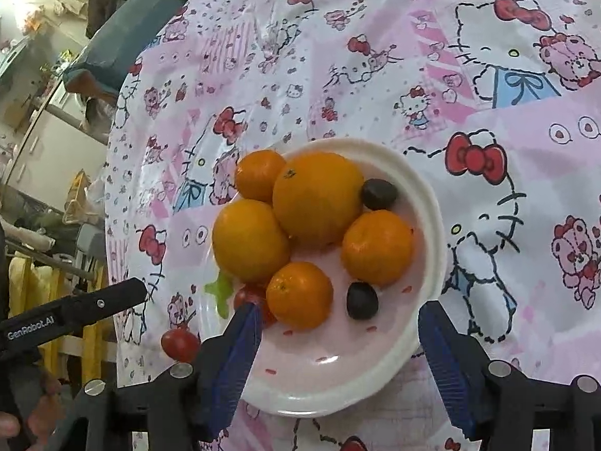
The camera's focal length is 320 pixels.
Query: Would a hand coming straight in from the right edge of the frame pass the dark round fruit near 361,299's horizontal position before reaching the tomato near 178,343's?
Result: yes
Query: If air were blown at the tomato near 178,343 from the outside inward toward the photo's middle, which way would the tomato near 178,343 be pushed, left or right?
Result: right
